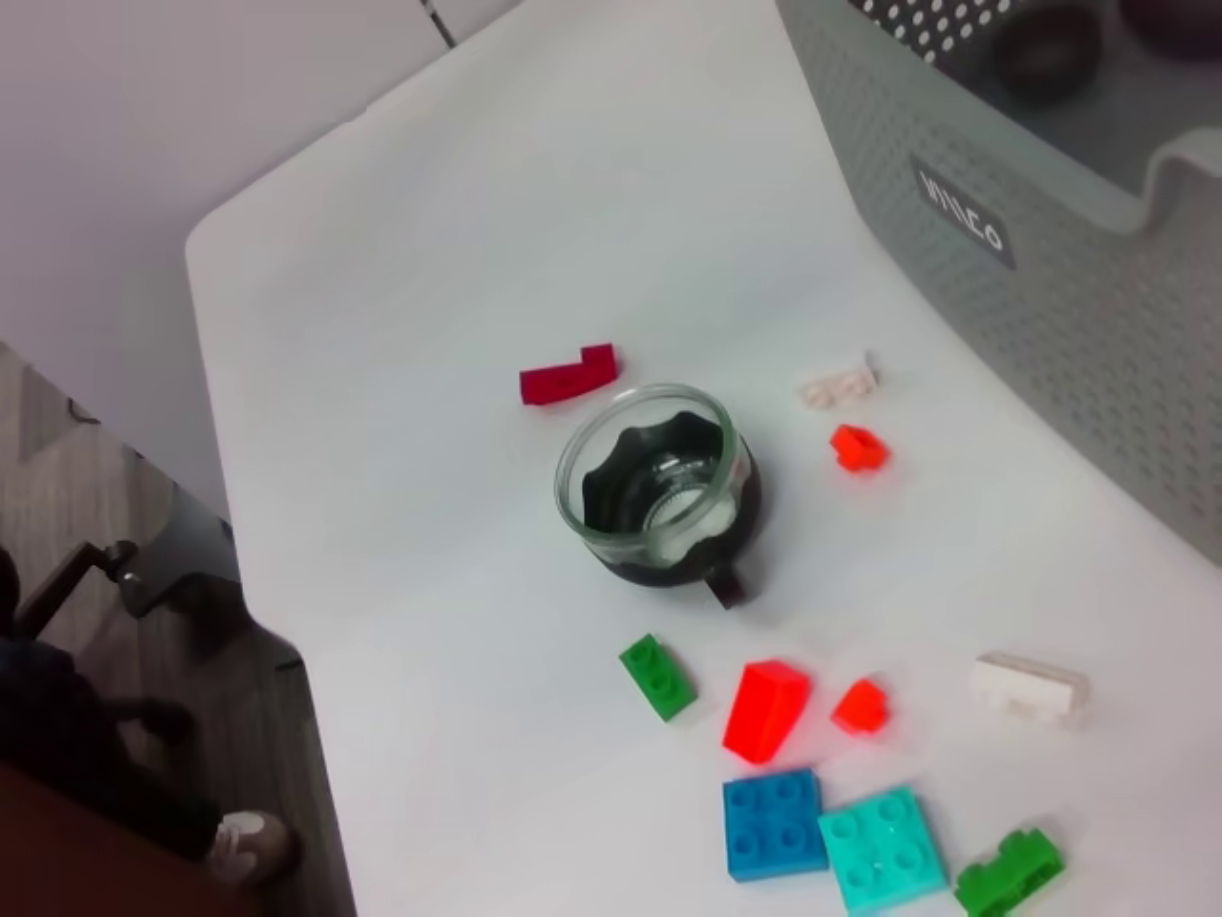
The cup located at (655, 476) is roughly 3.3 in across.
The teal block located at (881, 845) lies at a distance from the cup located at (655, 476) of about 7.0 in.
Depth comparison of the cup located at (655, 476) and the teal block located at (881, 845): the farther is the cup.
